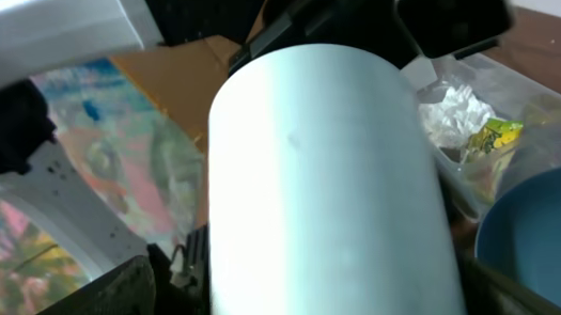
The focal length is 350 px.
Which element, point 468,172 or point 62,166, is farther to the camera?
point 468,172

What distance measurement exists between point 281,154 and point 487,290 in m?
0.06

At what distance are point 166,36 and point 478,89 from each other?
0.46 meters

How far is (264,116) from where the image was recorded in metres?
0.09

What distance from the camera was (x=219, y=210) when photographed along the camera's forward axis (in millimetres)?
90

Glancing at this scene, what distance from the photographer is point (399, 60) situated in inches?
7.72

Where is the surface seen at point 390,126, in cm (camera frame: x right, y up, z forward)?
(2.8, 0.8, 8.6)

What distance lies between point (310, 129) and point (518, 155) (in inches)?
17.52

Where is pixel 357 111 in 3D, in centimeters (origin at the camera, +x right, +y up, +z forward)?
(1.9, 1.1, 8.5)

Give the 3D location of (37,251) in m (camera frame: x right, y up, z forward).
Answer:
(-0.871, -0.338, 1.272)

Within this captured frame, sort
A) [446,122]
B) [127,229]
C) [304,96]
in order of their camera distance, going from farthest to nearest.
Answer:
[446,122] → [127,229] → [304,96]

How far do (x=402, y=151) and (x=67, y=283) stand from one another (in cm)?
161.4

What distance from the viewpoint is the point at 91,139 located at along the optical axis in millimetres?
1058

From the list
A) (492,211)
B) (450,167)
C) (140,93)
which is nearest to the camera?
(492,211)

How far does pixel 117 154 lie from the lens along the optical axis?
1.09 meters

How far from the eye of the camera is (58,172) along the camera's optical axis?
0.37 meters

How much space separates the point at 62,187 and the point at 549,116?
0.53 meters

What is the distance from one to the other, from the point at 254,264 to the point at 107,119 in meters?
1.09

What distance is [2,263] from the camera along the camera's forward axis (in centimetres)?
128.8

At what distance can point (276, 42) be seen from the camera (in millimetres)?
171

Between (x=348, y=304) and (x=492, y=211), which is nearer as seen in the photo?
(x=348, y=304)

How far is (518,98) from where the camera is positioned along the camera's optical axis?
414 mm

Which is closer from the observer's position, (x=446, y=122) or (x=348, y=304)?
(x=348, y=304)
